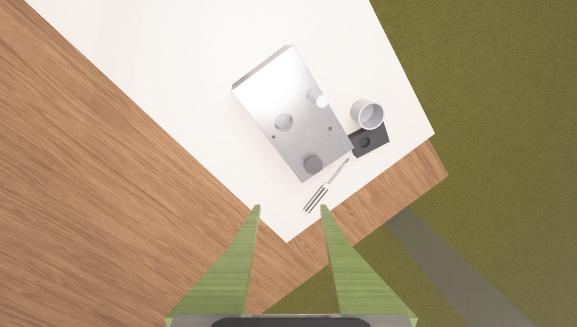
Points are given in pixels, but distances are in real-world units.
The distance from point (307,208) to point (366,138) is 17.0cm.
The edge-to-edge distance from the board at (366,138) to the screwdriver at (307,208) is 1.1cm.
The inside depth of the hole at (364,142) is 1.1cm.
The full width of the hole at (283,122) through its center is 2.8cm.
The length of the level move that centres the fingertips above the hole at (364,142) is 19.0cm.
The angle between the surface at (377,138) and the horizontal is 0 degrees.
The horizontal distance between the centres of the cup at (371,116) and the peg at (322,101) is 11.9cm.
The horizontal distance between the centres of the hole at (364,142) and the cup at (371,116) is 5.2cm.
